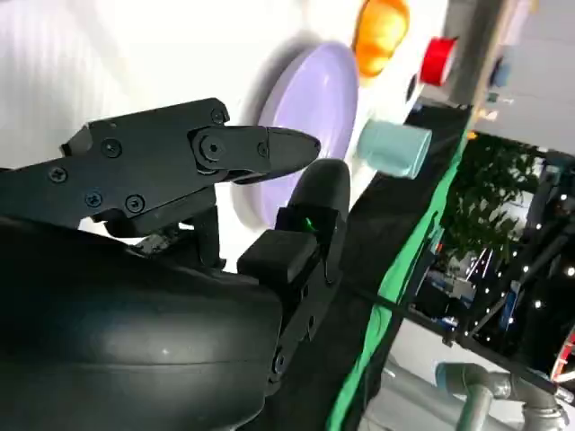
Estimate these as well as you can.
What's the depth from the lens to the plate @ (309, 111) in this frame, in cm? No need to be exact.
36 centimetres from the camera.
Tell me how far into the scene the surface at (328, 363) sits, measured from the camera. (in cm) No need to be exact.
About 92 centimetres.
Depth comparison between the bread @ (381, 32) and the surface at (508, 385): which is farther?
The surface at (508, 385).
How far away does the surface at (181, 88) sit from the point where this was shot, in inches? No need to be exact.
Maybe 8 inches.
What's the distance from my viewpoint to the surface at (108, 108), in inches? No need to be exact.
Looks like 7 inches.
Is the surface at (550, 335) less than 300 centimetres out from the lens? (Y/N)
N
